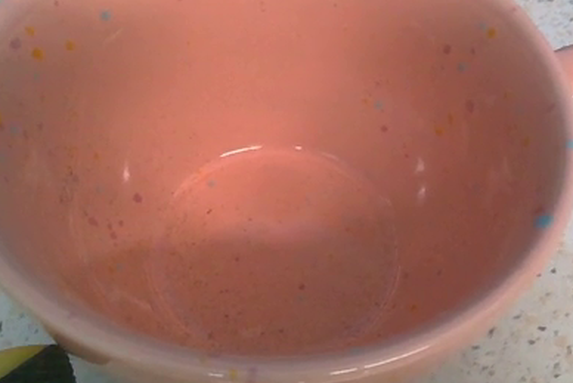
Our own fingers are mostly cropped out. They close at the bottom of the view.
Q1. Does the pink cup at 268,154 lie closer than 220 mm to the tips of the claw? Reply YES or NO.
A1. YES

